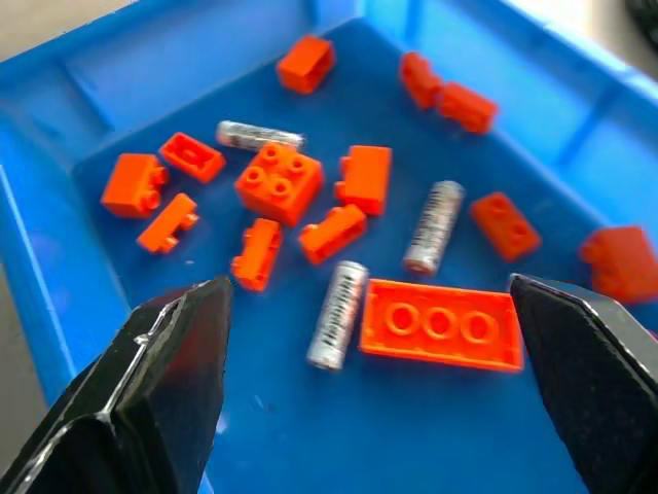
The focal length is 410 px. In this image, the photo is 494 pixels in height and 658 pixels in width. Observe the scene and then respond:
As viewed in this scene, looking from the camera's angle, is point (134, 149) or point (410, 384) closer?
point (410, 384)

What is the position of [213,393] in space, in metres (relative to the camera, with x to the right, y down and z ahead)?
(-0.022, 0.029, 0.081)

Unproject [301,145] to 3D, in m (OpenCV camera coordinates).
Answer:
(-0.011, -0.052, 0.208)

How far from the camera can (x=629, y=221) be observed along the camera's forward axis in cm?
16.9

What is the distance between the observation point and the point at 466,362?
0.481 feet

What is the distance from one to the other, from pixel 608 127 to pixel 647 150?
0.016 metres

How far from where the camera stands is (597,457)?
0.067 m

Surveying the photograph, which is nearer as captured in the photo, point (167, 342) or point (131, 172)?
point (167, 342)

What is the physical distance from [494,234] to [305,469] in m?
0.122

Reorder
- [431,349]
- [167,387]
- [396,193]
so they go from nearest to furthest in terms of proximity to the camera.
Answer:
[167,387], [431,349], [396,193]

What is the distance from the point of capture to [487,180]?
0.193 meters

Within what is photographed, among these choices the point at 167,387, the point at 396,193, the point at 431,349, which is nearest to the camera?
the point at 167,387

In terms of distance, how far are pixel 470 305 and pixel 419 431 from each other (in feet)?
0.166

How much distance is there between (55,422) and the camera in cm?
5.5

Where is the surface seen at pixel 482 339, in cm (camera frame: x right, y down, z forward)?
(5.9, 3.4, 14.9)

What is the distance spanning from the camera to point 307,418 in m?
0.154

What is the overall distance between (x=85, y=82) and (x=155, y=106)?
0.117ft

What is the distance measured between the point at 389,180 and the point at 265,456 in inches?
5.18

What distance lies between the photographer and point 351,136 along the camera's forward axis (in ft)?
0.694

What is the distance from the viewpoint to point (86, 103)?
0.209 m

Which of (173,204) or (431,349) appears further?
(173,204)

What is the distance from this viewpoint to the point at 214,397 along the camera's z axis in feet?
0.267

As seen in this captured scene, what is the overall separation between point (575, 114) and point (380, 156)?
8.2cm
